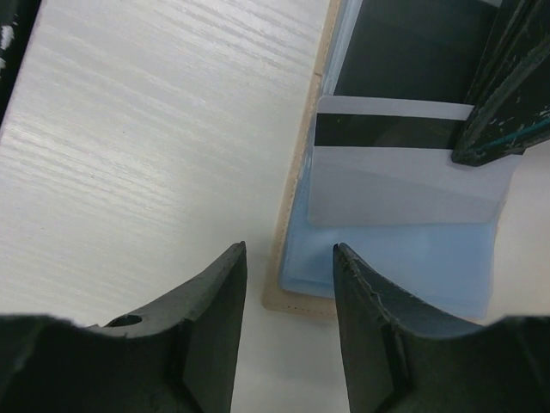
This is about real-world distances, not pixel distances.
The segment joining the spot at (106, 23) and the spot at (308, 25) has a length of eight centimetres.
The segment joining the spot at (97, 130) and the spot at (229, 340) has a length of ten centimetres.
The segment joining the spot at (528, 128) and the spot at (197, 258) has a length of fourteen centimetres.
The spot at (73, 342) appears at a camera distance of four centimetres.
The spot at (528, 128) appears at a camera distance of thirteen centimetres.
